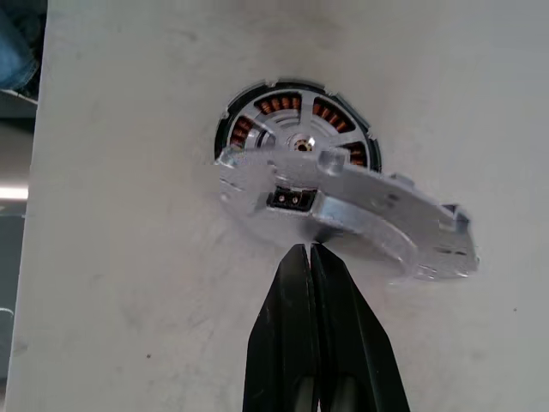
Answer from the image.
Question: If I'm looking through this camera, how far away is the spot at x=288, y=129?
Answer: 7.6 inches

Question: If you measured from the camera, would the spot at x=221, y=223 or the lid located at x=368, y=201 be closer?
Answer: the lid located at x=368, y=201

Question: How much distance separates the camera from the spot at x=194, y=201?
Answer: 7.2 inches

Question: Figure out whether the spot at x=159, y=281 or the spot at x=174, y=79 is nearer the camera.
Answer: the spot at x=159, y=281

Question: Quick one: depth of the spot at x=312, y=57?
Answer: 8.8 inches

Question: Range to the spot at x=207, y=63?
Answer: 8.2 inches

